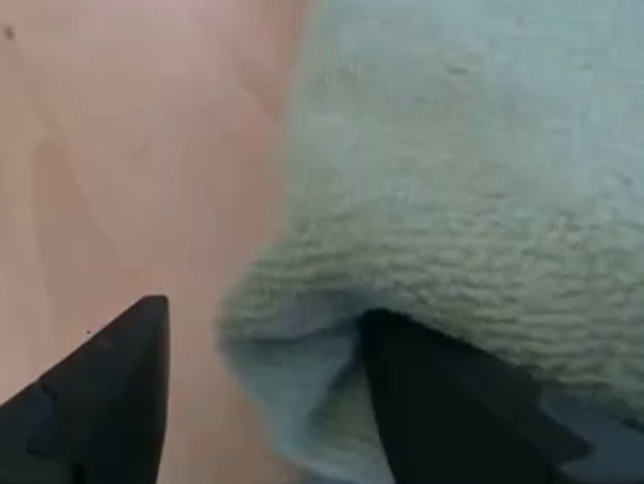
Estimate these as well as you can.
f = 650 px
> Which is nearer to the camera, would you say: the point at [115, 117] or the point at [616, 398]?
The point at [616, 398].
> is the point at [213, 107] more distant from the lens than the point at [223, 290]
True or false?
True.
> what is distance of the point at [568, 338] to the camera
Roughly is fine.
0.09 m.
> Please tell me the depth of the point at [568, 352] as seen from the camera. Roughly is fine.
0.09 m.
